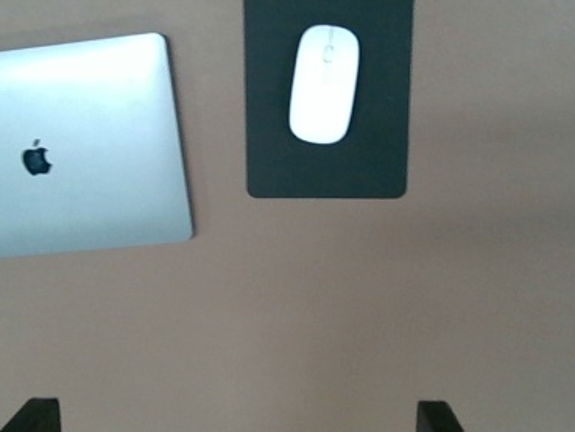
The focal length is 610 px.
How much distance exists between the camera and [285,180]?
0.62 meters

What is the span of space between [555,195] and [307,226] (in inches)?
10.07

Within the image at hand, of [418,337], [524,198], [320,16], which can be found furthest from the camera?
[418,337]

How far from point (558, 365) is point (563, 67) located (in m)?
0.32

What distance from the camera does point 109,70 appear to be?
59.2cm

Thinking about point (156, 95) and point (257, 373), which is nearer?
point (156, 95)

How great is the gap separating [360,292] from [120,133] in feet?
0.99

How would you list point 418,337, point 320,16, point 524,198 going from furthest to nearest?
point 418,337 > point 524,198 > point 320,16

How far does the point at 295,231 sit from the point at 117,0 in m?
0.29

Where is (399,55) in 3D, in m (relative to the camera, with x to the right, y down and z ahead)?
(0.110, -0.157, 0.590)

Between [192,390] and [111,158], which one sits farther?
[192,390]

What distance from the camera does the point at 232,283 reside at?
0.65 metres

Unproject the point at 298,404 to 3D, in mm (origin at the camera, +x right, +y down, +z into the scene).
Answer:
(12, 213, 689)

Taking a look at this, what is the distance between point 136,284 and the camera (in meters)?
0.66

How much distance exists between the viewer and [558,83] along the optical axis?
23.37 inches

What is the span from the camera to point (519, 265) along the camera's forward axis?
0.64m

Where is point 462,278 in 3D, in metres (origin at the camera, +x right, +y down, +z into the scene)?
(0.185, 0.066, 0.646)

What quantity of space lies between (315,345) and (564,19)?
0.42 metres

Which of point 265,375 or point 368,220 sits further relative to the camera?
point 265,375

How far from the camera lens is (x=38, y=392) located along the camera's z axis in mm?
693

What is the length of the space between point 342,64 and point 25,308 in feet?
1.42

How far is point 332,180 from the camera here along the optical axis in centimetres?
62.3

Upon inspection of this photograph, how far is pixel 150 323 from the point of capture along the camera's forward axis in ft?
2.19
